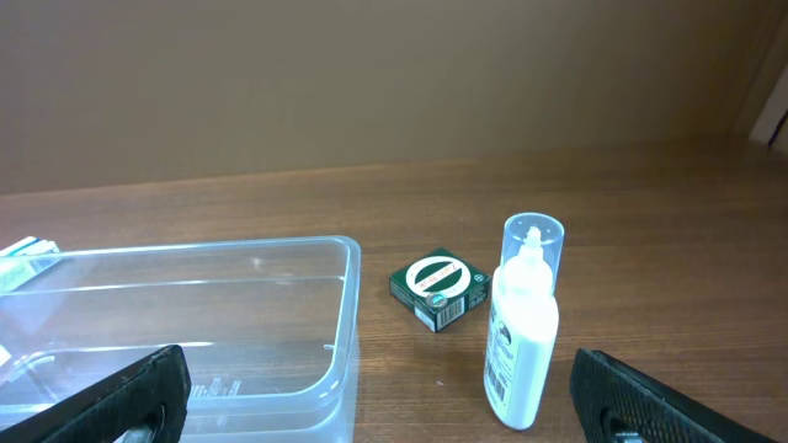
- Pretend the robot grabs the container at [248, 300] and brings it to the green box at [438, 284]. Does the gripper carry it left or right in the frame?
- Right
- I need the white bottle lined up with the gripper without moving the gripper. Should I move it left or right, as it appears in the image?
- Left
- To get the white bottle over to the container at [248, 300], would it have to move closer to the camera or farther from the camera?
- Farther
- which direction in depth does the green box at [438, 284] travel to get to the white bottle: farther from the camera or closer to it?
- Closer
